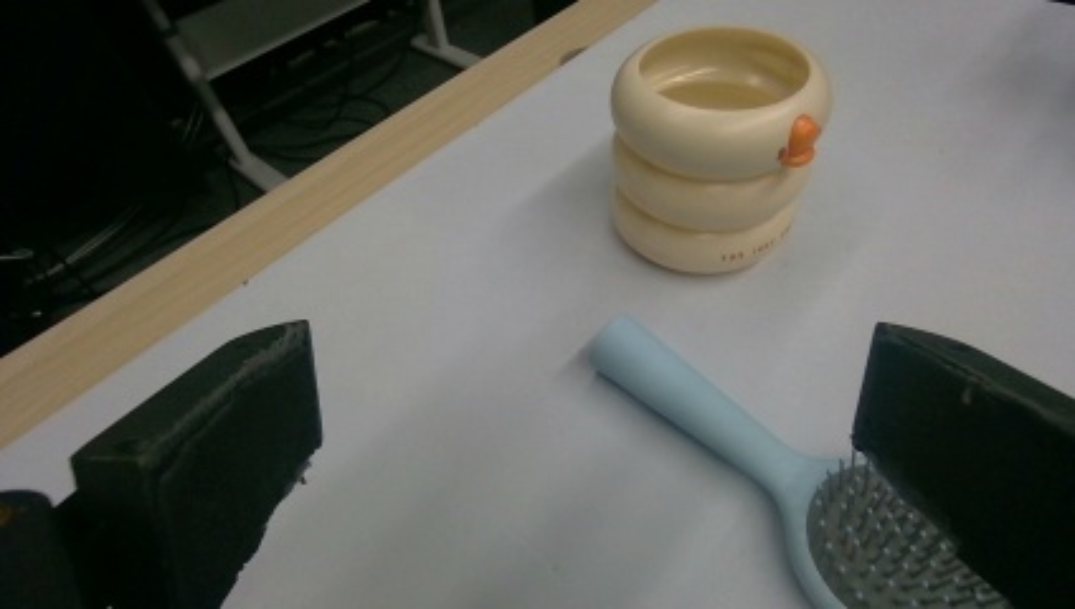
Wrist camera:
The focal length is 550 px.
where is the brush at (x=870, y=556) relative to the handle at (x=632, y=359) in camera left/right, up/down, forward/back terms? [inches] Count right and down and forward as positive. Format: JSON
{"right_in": 3.0, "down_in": 2.6, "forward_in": -2.3}
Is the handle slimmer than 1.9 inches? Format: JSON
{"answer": true}
